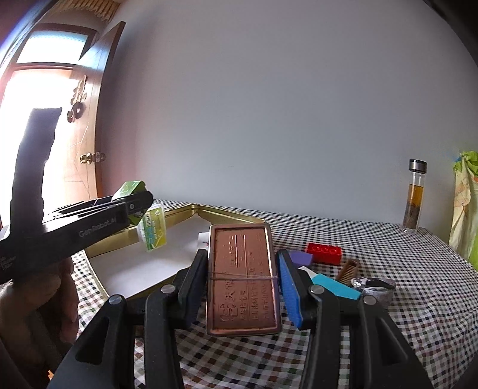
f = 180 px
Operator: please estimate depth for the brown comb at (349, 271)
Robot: about 0.230 m
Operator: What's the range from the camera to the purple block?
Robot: about 0.260 m
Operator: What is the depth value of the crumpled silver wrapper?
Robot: about 0.150 m
